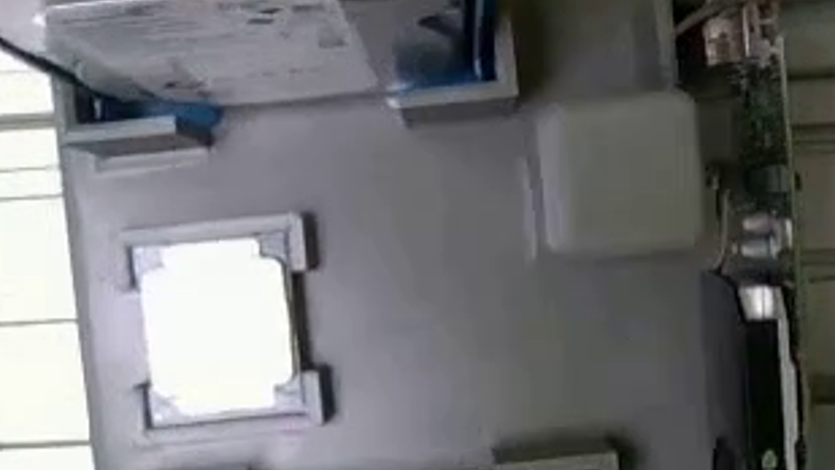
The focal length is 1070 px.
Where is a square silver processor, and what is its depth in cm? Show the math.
Pixel: (214, 282)
Endpoints: (214, 222), (236, 423)
Size in pixels = sqrt((236 - 214)^2 + (423 - 222)^2) = 202 px
True size: about 6.0 cm
Depth = focal length * true size / size in pixels = 1070 * 6.0 / 202 = 31.8 cm
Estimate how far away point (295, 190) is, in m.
0.33
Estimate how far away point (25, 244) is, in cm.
33.5
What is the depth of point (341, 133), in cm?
32.4
